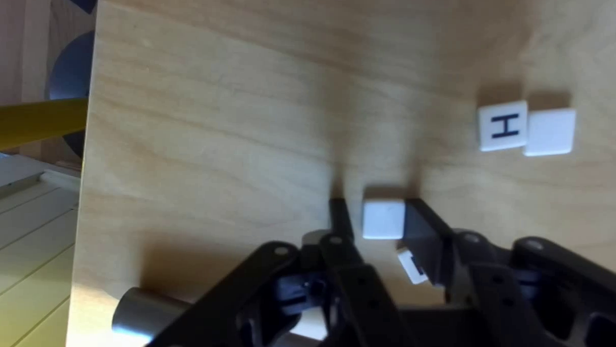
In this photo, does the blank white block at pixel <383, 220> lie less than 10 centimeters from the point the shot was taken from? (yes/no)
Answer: no
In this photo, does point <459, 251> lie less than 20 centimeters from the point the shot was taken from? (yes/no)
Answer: yes
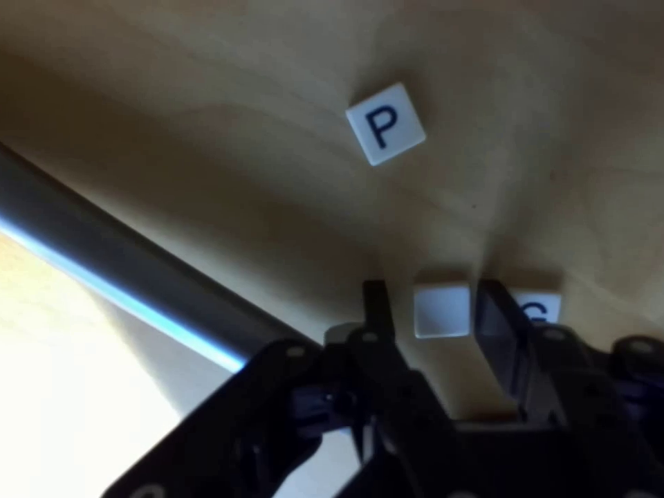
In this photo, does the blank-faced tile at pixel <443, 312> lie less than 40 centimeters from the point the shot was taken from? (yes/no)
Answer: yes
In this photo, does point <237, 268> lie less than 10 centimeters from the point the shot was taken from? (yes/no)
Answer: no
